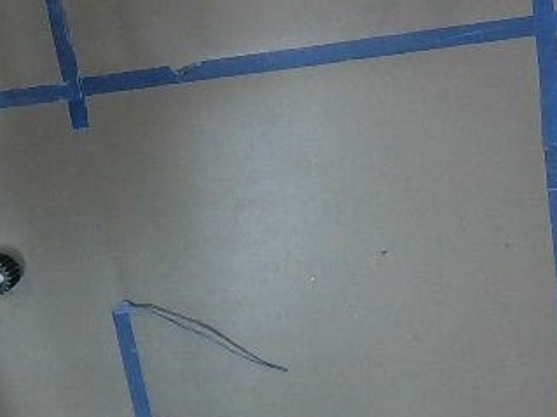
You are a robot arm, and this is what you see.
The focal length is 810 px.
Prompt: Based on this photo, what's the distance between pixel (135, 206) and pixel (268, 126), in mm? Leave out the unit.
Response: 88

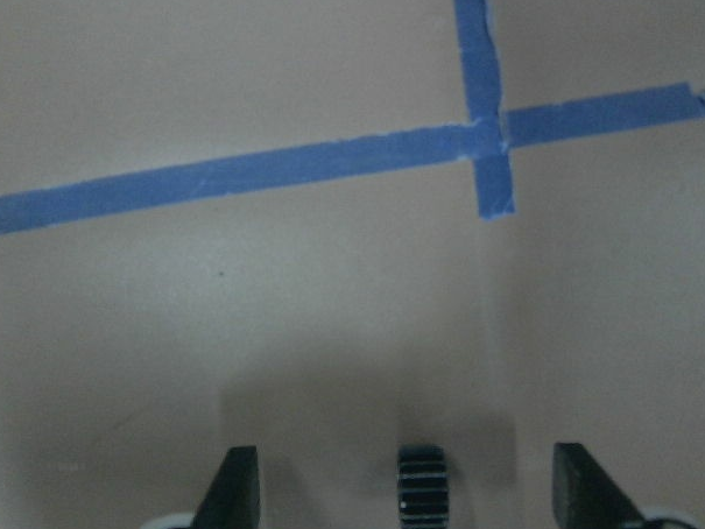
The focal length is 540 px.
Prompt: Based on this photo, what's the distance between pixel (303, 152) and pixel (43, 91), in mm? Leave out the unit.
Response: 70

